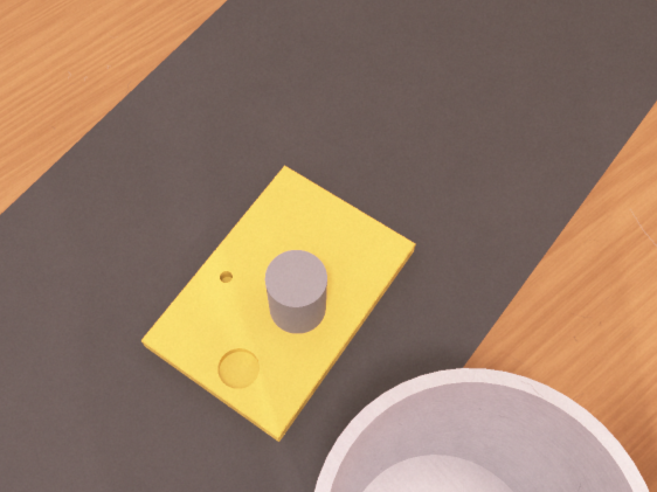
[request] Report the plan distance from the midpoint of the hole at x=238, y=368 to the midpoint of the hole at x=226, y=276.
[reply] 4.2 cm
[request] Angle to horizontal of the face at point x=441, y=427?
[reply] 82°
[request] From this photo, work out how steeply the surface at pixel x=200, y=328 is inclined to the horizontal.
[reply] 0°
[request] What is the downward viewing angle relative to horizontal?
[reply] 65°
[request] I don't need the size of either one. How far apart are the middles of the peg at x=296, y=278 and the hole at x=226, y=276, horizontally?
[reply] 3.5 cm
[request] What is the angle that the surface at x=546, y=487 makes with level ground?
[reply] 81°
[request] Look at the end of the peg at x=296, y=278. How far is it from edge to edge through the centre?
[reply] 2.4 cm
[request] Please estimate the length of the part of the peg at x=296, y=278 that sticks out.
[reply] 3.2 cm
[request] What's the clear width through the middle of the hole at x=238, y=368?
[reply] 1.7 cm
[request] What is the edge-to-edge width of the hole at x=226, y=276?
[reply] 0.6 cm
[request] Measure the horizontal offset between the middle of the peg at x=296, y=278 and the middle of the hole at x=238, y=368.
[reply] 3.7 cm
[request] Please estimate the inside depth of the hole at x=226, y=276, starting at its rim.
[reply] 0.7 cm
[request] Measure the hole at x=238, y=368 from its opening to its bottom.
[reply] 0.5 cm
